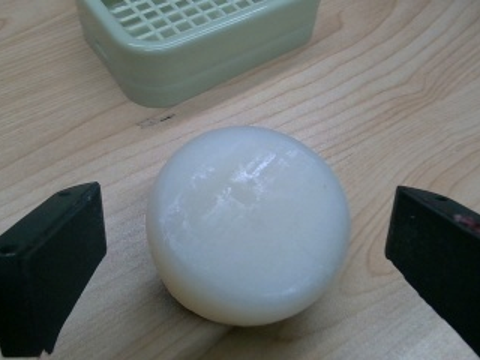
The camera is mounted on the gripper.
the white soap bar seen at <248, 224> grip opening:
6.3 centimetres
the white soap bar seen at <248, 224> camera depth:
9.6 centimetres
